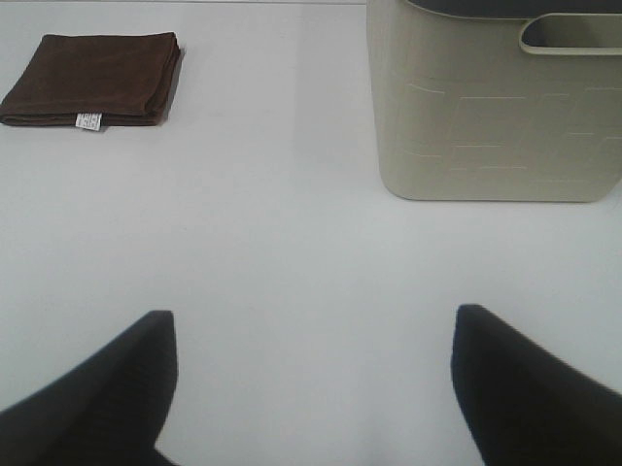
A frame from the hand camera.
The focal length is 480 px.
Estimate depth: the spot at pixel (x=418, y=282).
Answer:
40.5 centimeters
How far away from the viewer does the spot at pixel (x=333, y=100) sit?
Answer:
55.3 centimeters
Please report the distance between the lens and the spot at pixel (x=189, y=182).
Answer:
47.6 centimeters
